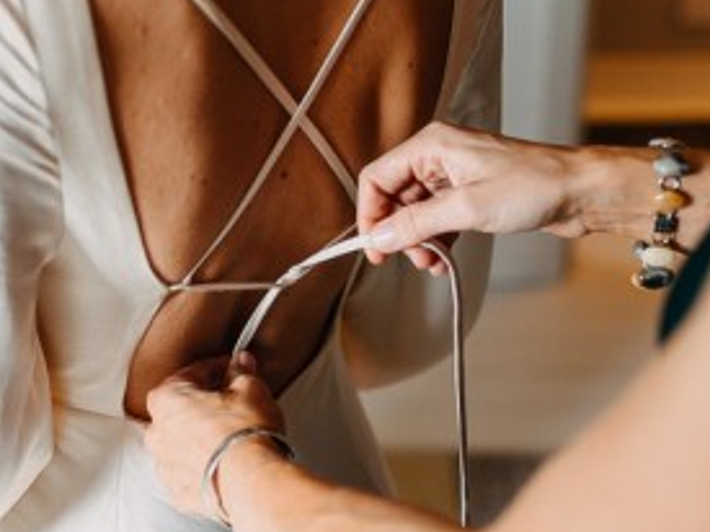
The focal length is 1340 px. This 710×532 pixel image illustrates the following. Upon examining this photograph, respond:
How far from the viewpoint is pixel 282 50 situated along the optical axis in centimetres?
75

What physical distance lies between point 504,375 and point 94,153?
6.02 ft

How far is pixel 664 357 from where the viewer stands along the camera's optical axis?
42 cm

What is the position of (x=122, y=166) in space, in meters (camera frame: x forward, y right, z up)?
(0.69, -0.12, 0.05)

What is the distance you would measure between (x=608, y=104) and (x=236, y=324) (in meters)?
2.97

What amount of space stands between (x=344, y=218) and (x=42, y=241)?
0.75 ft

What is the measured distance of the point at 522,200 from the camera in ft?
2.85

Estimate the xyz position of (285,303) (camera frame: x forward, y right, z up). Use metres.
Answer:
(0.86, -0.05, -0.02)

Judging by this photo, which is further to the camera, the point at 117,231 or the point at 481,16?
the point at 481,16

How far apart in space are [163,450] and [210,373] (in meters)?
0.09

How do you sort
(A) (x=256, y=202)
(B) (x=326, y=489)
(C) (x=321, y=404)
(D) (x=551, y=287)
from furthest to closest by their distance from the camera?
(D) (x=551, y=287)
(C) (x=321, y=404)
(A) (x=256, y=202)
(B) (x=326, y=489)

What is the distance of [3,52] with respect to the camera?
63cm

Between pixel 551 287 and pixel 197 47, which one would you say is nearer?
pixel 197 47

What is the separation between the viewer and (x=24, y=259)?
0.68 metres

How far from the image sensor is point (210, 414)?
0.73 m

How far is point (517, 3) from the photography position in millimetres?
2277

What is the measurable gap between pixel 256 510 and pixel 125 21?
25cm

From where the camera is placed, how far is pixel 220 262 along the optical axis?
30.8 inches

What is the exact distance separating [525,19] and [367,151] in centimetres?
151

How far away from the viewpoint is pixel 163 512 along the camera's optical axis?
0.83m

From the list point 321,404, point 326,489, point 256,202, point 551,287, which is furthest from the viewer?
point 551,287

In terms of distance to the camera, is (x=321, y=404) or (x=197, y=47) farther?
(x=321, y=404)

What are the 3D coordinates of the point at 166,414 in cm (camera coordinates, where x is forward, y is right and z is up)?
(76, -11, -8)
